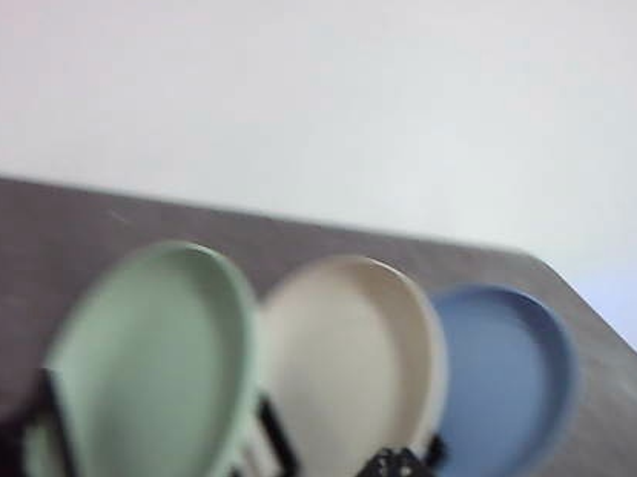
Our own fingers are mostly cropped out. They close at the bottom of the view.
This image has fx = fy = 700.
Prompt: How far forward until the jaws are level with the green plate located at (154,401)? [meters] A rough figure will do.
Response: Around 0.28 m forward.

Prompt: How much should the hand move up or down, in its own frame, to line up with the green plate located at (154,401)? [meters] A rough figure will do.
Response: It's 0.12 m down in the gripper's frame.

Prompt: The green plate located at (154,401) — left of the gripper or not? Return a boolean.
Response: True

